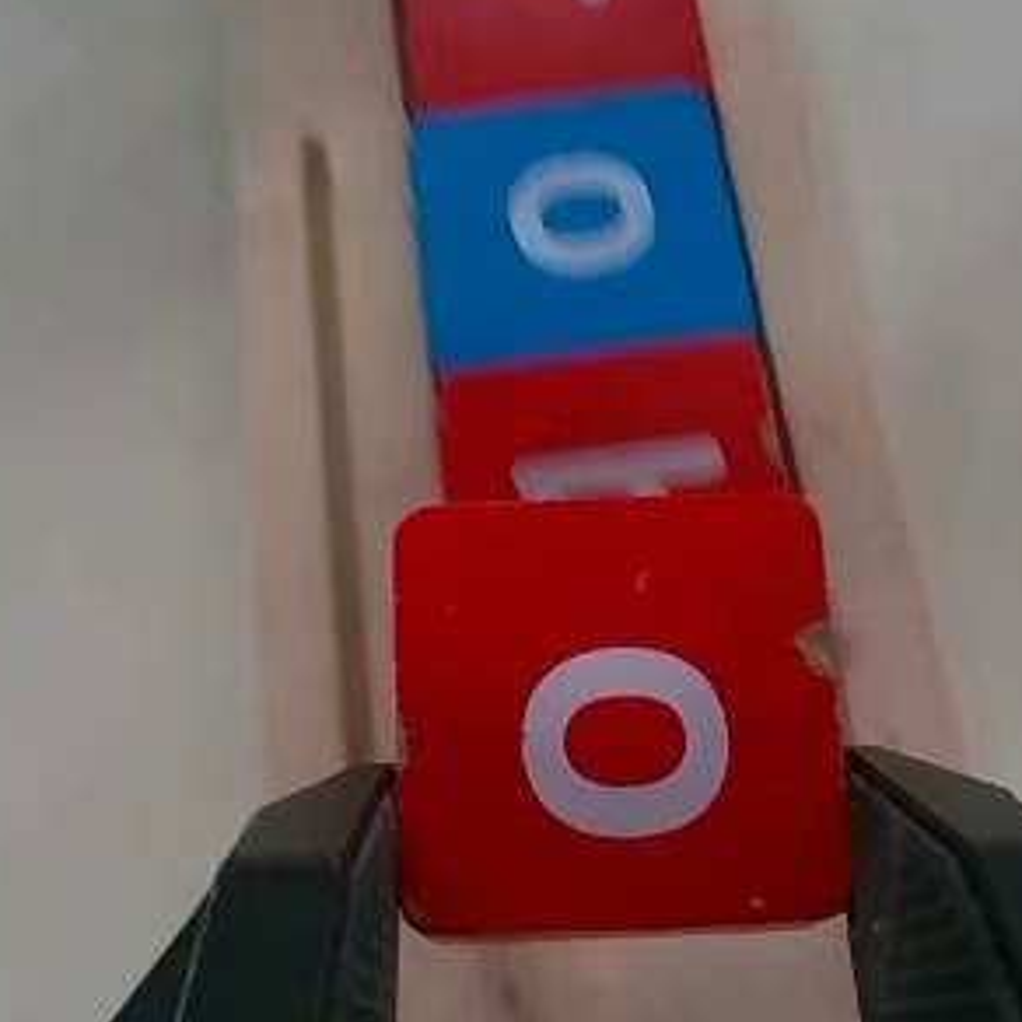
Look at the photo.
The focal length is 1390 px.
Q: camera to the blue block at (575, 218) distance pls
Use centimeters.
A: 13.8
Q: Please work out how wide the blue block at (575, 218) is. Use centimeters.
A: 3.2
